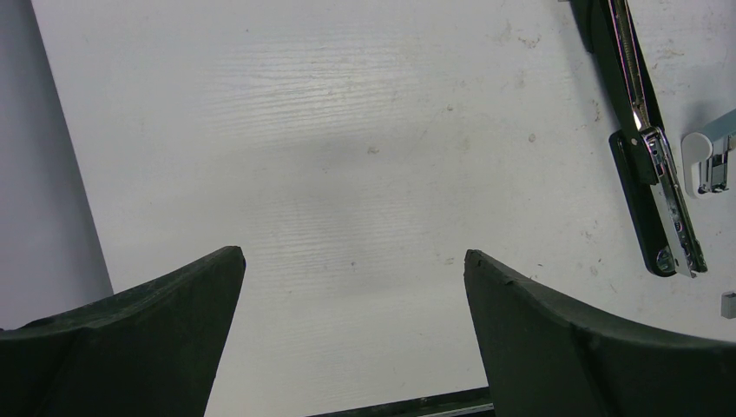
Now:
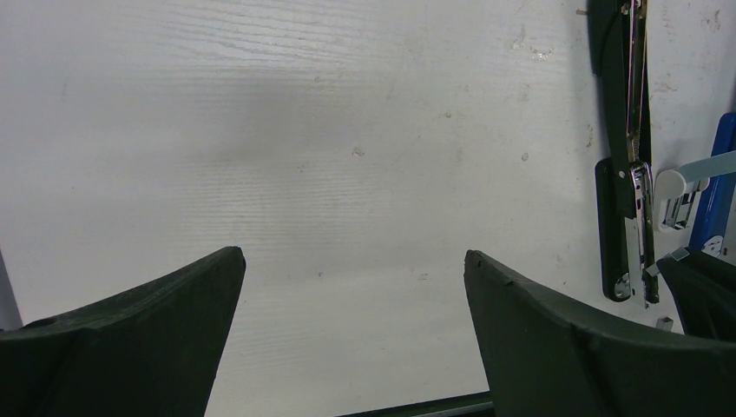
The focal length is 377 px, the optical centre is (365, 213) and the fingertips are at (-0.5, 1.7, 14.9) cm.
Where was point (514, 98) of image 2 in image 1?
[511, 85]
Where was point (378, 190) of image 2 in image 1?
[396, 183]
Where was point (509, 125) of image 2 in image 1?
[511, 110]
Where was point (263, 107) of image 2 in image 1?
[289, 121]
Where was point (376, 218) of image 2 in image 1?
[397, 208]
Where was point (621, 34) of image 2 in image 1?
[601, 11]
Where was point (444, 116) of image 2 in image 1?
[447, 110]
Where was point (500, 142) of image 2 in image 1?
[504, 126]
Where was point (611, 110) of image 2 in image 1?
[611, 83]
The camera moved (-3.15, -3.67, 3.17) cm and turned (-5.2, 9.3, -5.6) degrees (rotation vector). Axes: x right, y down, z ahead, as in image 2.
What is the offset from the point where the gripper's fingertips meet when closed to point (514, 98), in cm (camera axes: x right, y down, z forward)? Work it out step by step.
Same point in image 1: (511, 85)
Lens distortion: small
Corrected for the turn = (511, 85) rotated by (5.2, -9.3, 5.6) degrees = (461, 65)
Parallax in x = 461 - 514 = -53 px
Pixels from centre = 461 - 365 = 96 px
Depth = (focal length · move right - pixels from centre · move ahead) / parallax = (377 · (-3.15) - 96 · 3.17) / (-53) = (-1187.55 - 304.32) / (-53) = -1491.87 / (-53) = 28.1 cm
Right of the camera = (x - centre x) · depth / focal length = (514 - 365) · 28.1 / 377 = 11.1 cm
Down from the camera = (y - centre y) · depth / focal length = (98 - 213) · 28.1 / 377 = -8.6 cm
From the fingertips = (right, down, depth) - fingertips = (11.1, -8.6, 28.1) - (-0.5, 1.7, 14.9) = (11.6, -10.3, 13.2) cm
Between the fingers? no
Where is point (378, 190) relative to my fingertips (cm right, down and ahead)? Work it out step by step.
Same point in image 1: (396, 183)
Lens distortion: small
Corrected for the turn = (396, 183) rotated by (5.2, -9.3, 5.6) degrees = (339, 148)
Parallax in y = 148 - 190 = -42 px
Pixels from centre = 148 - 213 = -65 px
Depth = (focal length · move down - pixels from centre · move ahead) / parallax = (377 · (-3.67) - (-65) · 3.17) / (-42) = (-1383.59 - (-206.05)) / (-42) = -1177.54 / (-42) = 28.0 cm
Right of the camera = (x - centre x) · depth / focal length = (378 - 365) · 28.0 / 377 = 1.0 cm
Down from the camera = (y - centre y) · depth / focal length = (190 - 213) · 28.0 / 377 = -1.7 cm
From the fingertips = (right, down, depth) - fingertips = (1.0, -1.7, 28.0) - (-0.5, 1.7, 14.9) = (1.5, -3.4, 13.1) cm
Between the fingers? no
